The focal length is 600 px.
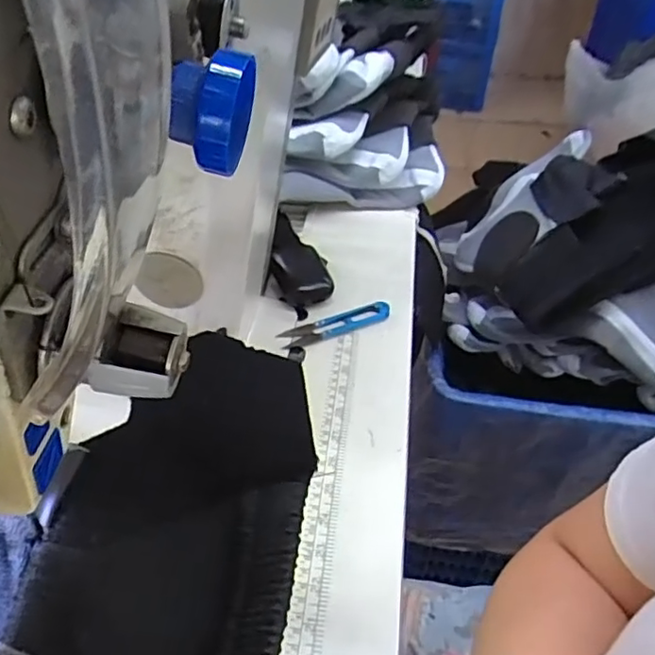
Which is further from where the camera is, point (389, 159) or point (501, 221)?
point (501, 221)

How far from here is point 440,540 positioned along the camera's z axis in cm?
102.2

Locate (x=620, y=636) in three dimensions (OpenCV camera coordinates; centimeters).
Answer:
(15.5, 16.4, 31.9)

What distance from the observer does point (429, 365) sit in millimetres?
843

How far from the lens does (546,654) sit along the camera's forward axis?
318 millimetres

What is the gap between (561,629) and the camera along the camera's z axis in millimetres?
332

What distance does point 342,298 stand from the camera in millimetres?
647

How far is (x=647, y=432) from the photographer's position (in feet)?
2.561

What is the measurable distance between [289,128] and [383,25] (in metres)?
0.249

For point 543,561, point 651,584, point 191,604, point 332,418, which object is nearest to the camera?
point 191,604

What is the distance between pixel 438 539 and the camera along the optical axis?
1.021 metres

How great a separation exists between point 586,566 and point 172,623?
247 millimetres

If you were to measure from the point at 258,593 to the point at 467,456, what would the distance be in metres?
0.685

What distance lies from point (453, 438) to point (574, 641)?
1.769ft

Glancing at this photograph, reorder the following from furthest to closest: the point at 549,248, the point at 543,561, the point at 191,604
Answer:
the point at 549,248 → the point at 543,561 → the point at 191,604

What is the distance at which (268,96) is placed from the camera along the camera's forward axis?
728 millimetres

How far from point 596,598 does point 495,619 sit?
58 millimetres

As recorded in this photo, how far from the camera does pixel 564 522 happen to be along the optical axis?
1.309 ft

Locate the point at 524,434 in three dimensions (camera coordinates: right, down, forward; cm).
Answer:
(27.0, 14.7, 82.5)

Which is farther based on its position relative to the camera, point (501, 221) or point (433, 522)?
point (433, 522)

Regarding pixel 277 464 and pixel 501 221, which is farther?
pixel 501 221

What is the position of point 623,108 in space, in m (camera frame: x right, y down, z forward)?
(1.014, -0.752, 2.064)

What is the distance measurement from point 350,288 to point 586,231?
0.313m
